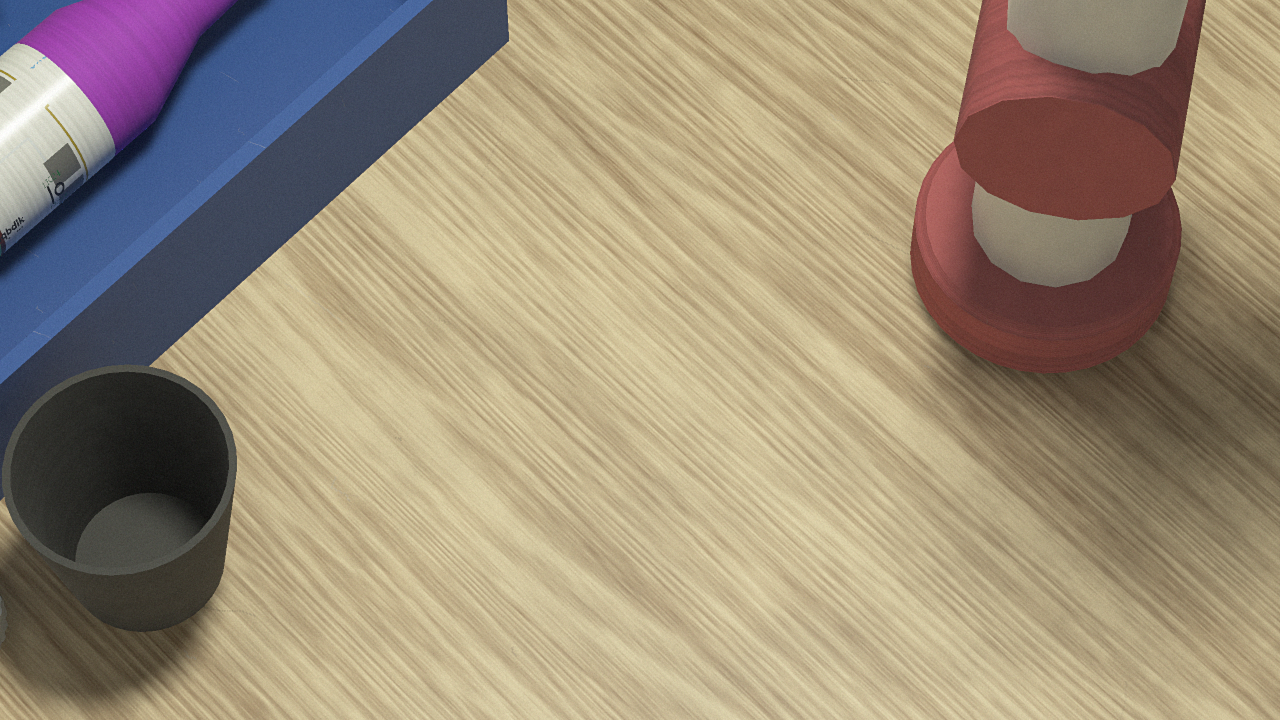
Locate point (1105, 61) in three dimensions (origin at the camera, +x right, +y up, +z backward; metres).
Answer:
(0.164, 0.105, -1.204)

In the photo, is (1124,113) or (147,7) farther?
(147,7)

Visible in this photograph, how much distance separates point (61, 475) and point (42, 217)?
126 mm

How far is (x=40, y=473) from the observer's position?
1.286 meters

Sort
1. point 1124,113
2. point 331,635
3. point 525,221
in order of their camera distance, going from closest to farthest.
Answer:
point 1124,113
point 331,635
point 525,221

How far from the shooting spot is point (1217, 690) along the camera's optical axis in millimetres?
1304

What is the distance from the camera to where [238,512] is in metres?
1.339

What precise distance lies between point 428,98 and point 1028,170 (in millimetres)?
285

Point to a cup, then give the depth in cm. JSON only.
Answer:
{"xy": [126, 492], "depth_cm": 133.5}

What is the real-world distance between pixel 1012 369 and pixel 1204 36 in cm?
18.2

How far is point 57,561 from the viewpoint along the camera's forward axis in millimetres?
1240

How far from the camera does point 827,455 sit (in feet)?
4.431

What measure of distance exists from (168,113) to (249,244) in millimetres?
85

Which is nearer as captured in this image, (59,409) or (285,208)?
(59,409)

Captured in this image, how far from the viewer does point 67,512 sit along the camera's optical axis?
4.311ft

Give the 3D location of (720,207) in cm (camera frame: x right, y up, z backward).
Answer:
(3.3, 6.3, -140.4)

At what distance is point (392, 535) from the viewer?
4.377 feet

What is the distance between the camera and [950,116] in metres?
1.425
